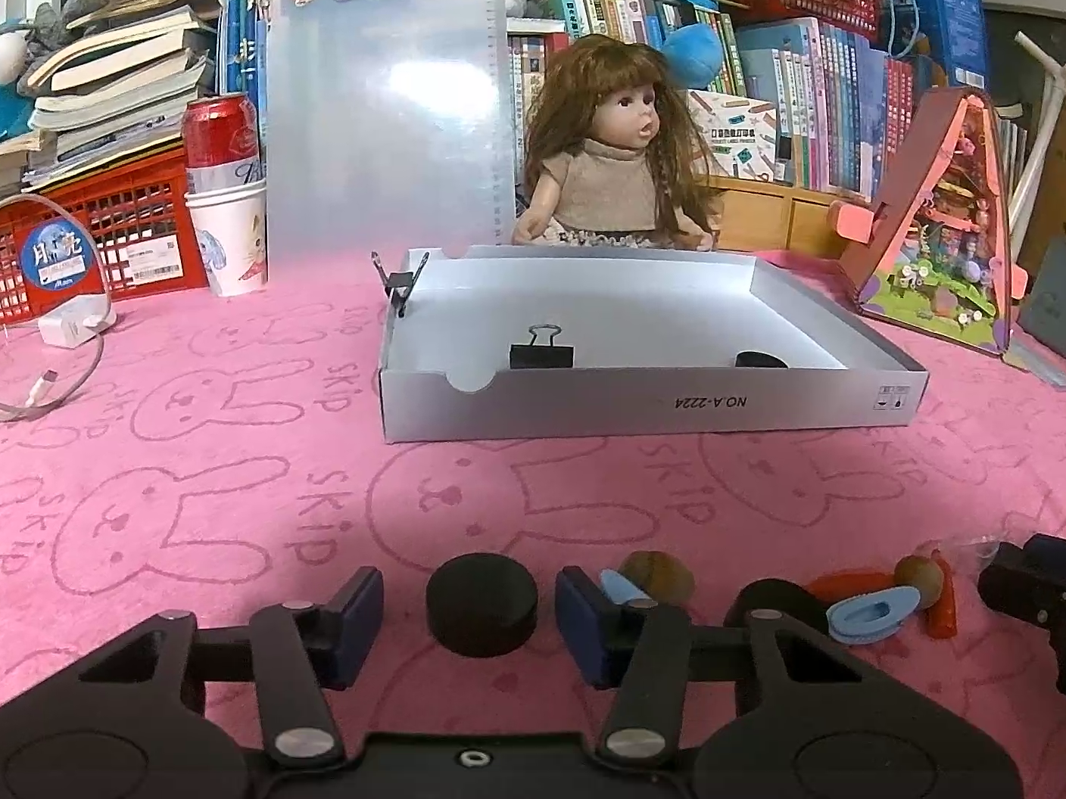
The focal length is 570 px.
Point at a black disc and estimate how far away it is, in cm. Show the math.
Position in the image: (482, 599)
Edge pixels: (427, 605), (537, 605)
Size in the image = 537 - 427 = 110 px
Physical size ≈ 3.2 cm
Distance from the camera = focal length × physical size / size in the image = 570 × 3.2 / 110 = 16.6 cm
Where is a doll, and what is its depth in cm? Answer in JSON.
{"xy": [617, 152], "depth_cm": 44.2}
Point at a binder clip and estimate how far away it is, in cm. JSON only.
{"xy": [528, 353], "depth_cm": 29.5}
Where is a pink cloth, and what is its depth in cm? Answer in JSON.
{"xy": [221, 473], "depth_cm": 23.4}
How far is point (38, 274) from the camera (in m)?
0.473
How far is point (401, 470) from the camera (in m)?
0.235
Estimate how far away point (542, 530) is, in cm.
20.3
